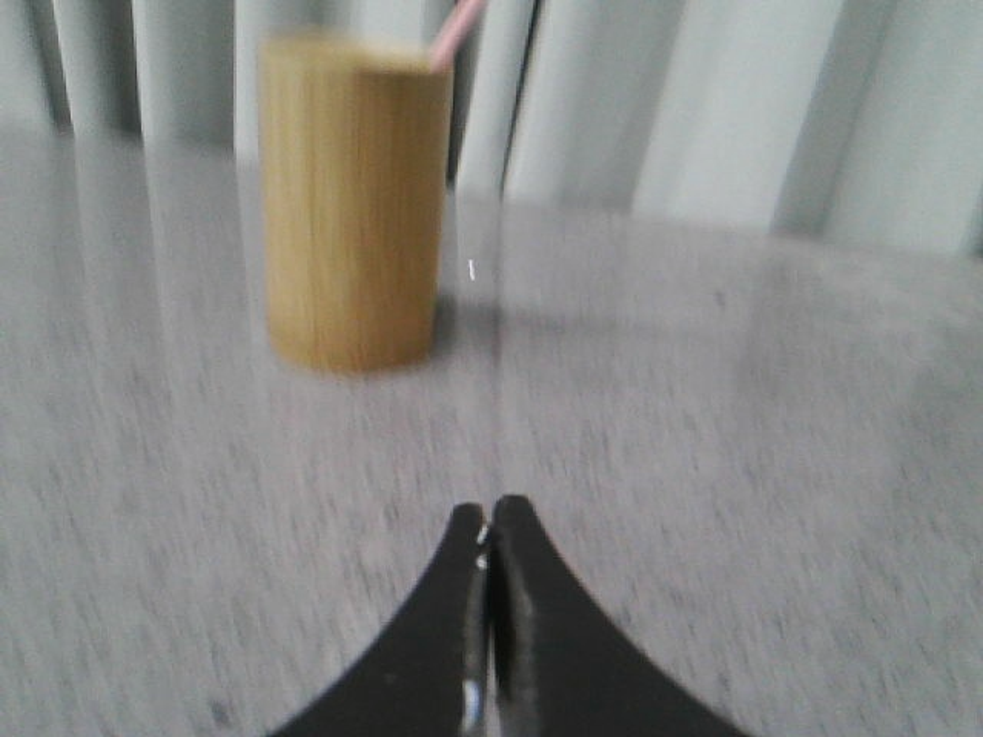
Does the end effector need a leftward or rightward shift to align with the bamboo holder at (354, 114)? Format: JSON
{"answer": "left"}

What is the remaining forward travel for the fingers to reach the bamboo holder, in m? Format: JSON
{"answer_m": 0.203}

